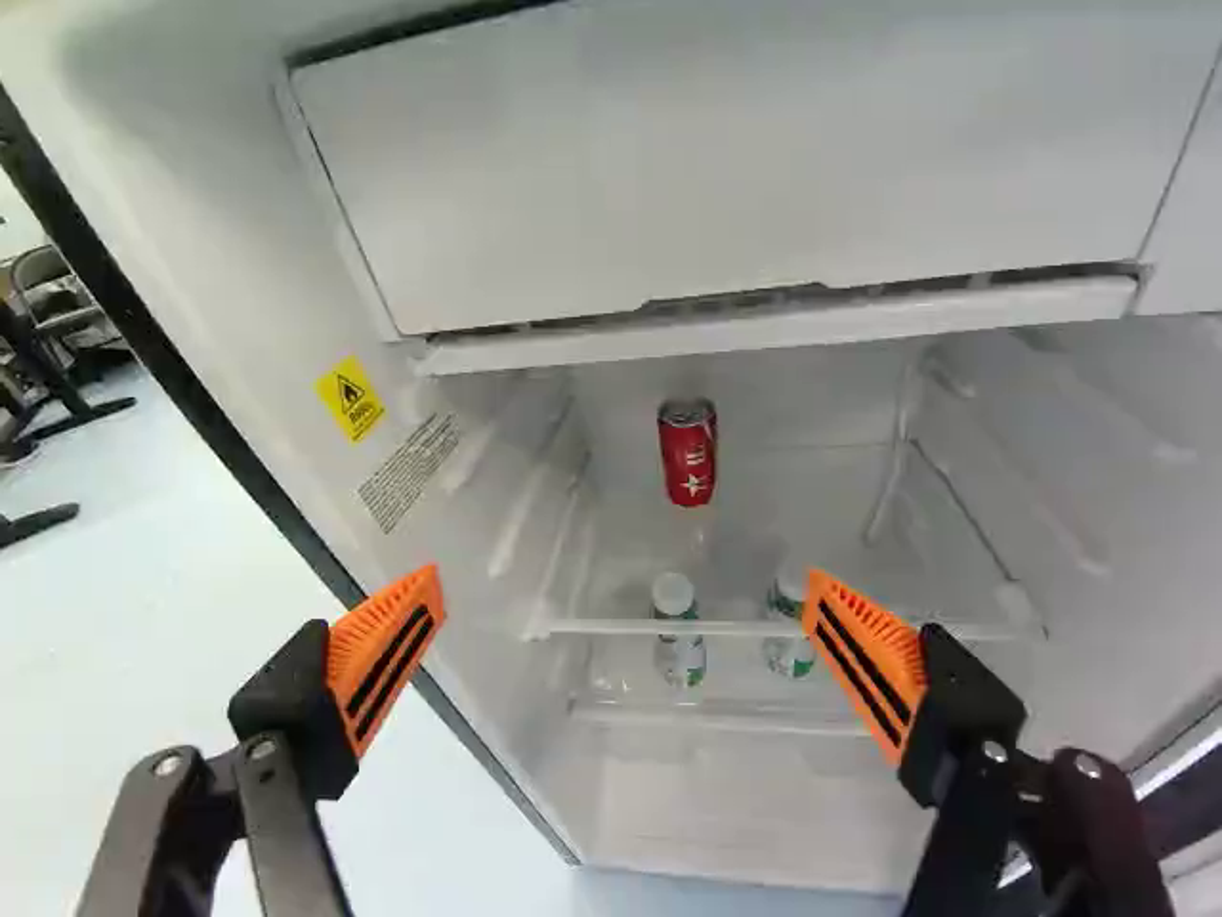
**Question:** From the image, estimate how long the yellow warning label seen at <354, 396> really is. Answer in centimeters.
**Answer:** 3.2 centimeters end to end.

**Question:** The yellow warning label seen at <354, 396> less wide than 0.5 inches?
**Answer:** no

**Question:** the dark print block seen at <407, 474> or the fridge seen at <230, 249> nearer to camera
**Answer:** Closer: the fridge

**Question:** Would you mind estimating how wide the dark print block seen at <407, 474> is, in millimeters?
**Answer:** 28 millimeters or so.

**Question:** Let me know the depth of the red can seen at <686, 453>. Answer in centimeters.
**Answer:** Maybe 43.9 centimeters.

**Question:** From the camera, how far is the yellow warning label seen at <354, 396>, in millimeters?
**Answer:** Around 218 millimeters.

